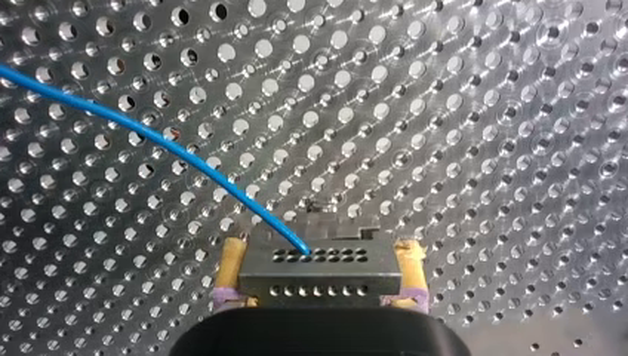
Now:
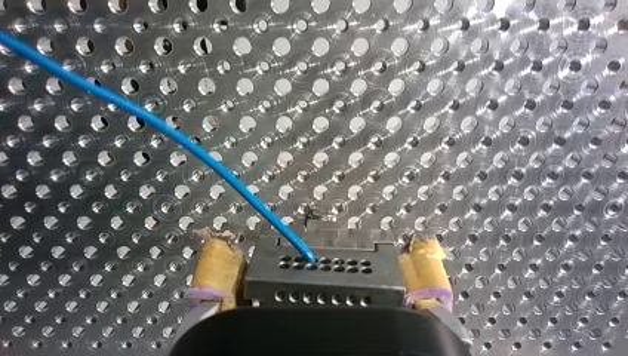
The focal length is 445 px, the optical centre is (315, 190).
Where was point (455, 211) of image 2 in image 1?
[451, 188]
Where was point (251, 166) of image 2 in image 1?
[249, 167]
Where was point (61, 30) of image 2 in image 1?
[56, 58]
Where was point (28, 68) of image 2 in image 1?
[31, 98]
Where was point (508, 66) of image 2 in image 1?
[486, 40]
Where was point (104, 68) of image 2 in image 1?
[100, 89]
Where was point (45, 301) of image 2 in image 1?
[74, 315]
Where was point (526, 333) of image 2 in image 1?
[536, 300]
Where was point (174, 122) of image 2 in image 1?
[172, 133]
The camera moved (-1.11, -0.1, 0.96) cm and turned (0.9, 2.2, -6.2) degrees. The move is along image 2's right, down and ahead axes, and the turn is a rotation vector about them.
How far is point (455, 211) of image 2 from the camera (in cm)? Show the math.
Match in image 1: (451, 188)
Lens distortion: small
Corrected for the turn = (451, 188) rotated by (-0.9, -2.2, 6.2) degrees = (432, 209)
Shift in x = 432 − 455 = -23 px
Pixels from centre = 432 − 315 = 117 px
Depth = (focal length × move right − pixels from centre × move ahead) / shift = (445 × (-1.11) − 117 × 0.96) / (-23) = (-493.95 − 112.32) / (-23) = -606.27 / (-23) = 26.4 cm
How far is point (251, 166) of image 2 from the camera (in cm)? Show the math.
Match in image 1: (249, 167)
Lens distortion: small
Corrected for the turn = (249, 167) rotated by (-0.9, -2.2, 6.2) degrees = (234, 166)
Shift in x = 234 − 251 = -17 px
Pixels from centre = 234 − 315 = -81 px
Depth = (focal length × move right − pixels from centre × move ahead) / shift = (445 × (-1.11) − (-81) × 0.96) / (-17) = (-493.95 − (-77.76)) / (-17) = -416.19 / (-17) = 24.5 cm
